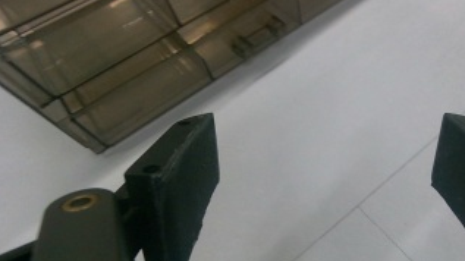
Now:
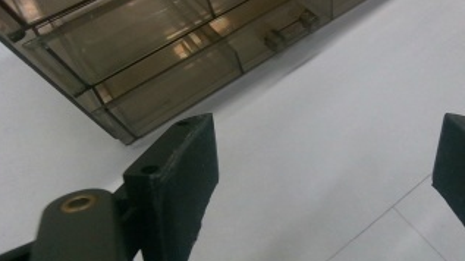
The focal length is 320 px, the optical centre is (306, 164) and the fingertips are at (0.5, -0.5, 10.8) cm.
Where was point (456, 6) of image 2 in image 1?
[423, 7]
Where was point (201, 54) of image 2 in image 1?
[169, 63]
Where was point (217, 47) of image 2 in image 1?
[186, 54]
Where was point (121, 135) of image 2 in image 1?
[92, 144]
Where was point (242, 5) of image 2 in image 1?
[210, 12]
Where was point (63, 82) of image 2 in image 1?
[28, 94]
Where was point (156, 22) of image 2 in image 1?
[126, 31]
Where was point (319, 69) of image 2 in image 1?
[289, 73]
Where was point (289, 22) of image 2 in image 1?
[256, 29]
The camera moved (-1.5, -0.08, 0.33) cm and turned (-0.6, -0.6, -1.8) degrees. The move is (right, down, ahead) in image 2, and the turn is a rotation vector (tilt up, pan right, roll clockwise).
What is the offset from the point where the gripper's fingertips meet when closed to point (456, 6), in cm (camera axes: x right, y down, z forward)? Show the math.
Match in image 1: (423, 7)
Lens distortion: small
Corrected for the turn = (423, 7) rotated by (0.6, 0.6, 1.8) degrees = (432, 6)
Disparity in x = 432 − 456 = -24 px
Pixels from centre = 432 − 306 = 126 px
Depth = (focal length × move right − pixels from centre × move ahead) / disparity = (320 × (-1.5) − 126 × 0.33) / (-24) = (-480 − 41.58) / (-24) = -521.58 / (-24) = 21.7 cm
Right of the camera ≈ 10.4 cm
Down from the camera ≈ -10.8 cm
Offset = (right, down, depth) − fingertips = (10.4, -10.8, 21.7) − (0.5, -0.5, 10.8) = (9.9, -10.3, 10.9) cm
Would closing now pinch that exact spot? no
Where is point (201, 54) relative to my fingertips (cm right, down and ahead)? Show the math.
Match in image 1: (169, 63)
Lens distortion: small
Corrected for the turn = (169, 63) rotated by (0.6, 0.6, 1.8) degrees = (176, 56)
Disparity in x = 176 − 201 = -25 px
Pixels from centre = 176 − 306 = -130 px
Depth = (focal length × move right − pixels from centre × move ahead) / disparity = (320 × (-1.5) − (-130) × 0.33) / (-25) = (-480 − (-42.9)) / (-25) = -437.1 / (-25) = 17.5 cm
Right of the camera = (x − centre x) × depth / focal length = (201 − 306) × 17.5 / 320 = -5.7 cm
Down from the camera = (y − centre y) × depth / focal length = (54 − 164) × 17.5 / 320 = -6.0 cm
Offset = (right, down, depth) − fingertips = (-5.7, -6.0, 17.5) − (0.5, -0.5, 10.8) = (-6.2, -5.5, 6.7) cm
Would closing now pinch that exact spot? no
